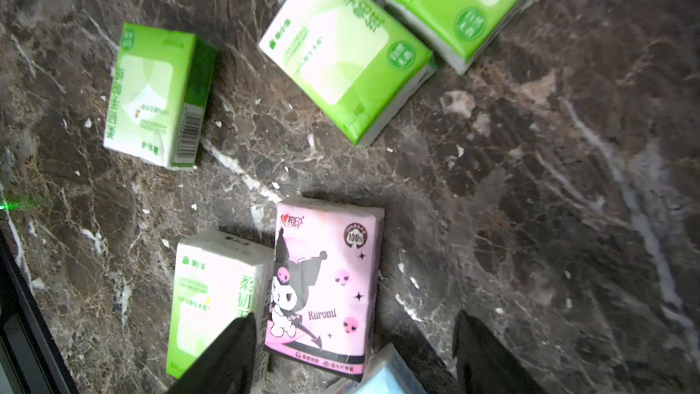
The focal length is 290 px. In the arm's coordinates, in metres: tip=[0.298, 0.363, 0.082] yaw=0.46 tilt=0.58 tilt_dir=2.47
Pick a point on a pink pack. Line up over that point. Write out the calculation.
Pink pack: at (321, 287)
Going straight down, the gripper lands at: (381, 277)
Error right in the picture: about -0.026 m
Error up in the picture: about -0.004 m
Picture right, in the arm's axes = (cos(yaw), sin(yaw)) = (cos(0.46), sin(0.46)) = (0.896, 0.444)
Picture up, in the arm's axes = (-sin(yaw), cos(yaw)) = (-0.444, 0.896)
Move = error right * picture right + error up * picture up = -0.026 * (0.896, 0.444) + (-0.004) * (-0.444, 0.896) = (-0.022, -0.015) m
Target = tip + move = (0.298, 0.363) + (-0.022, -0.015) = (0.276, 0.348) m
Length of the move = sqrt((-0.022)^2 + (-0.015)^2) = 0.027 m
Lined up before the move (within 0.02 m)? 0.027 >= 0.02, so no
